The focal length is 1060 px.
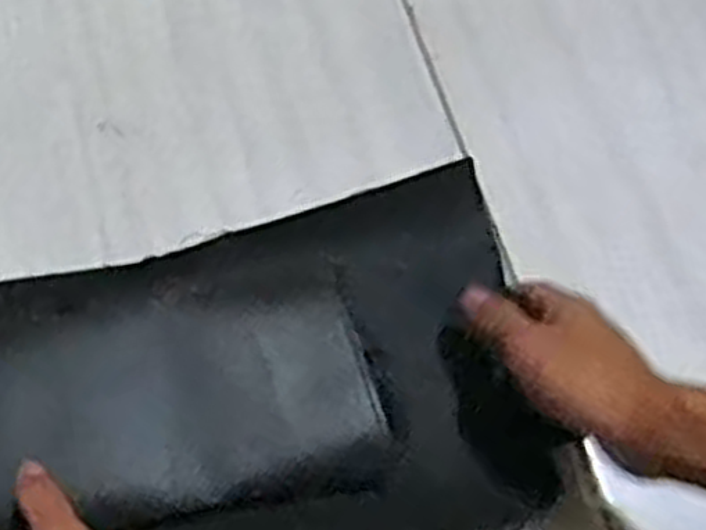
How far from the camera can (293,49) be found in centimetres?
70.8

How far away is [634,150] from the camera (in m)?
0.68

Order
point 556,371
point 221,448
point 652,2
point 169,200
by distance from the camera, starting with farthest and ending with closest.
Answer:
point 652,2
point 169,200
point 221,448
point 556,371

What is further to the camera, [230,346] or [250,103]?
[250,103]

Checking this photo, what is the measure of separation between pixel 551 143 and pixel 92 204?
11.45 inches

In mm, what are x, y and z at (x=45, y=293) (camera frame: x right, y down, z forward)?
(-181, 17, 613)

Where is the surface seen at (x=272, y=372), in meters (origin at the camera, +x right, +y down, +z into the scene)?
(-0.045, 0.059, 0.586)

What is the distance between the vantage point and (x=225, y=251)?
2.026ft

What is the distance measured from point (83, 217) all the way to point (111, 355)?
0.10 meters

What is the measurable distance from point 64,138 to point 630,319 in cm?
37.1

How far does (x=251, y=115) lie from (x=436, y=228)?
0.16 metres

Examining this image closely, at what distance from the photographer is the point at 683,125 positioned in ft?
2.27

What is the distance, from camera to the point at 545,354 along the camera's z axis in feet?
1.67

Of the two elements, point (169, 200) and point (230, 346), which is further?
point (169, 200)

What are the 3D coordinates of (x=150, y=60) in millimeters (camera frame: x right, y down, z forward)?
(-136, -138, 704)

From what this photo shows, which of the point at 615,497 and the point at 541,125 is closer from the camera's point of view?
the point at 615,497

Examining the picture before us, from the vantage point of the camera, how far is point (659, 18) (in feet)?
2.38

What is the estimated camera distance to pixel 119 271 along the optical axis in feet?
2.04

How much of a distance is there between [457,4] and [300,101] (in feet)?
0.42

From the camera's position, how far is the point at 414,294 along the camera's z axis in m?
0.61

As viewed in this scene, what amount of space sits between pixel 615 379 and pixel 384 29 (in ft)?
1.04

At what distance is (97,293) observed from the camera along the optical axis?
2.010ft

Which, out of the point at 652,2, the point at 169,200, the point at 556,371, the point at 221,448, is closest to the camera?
the point at 556,371
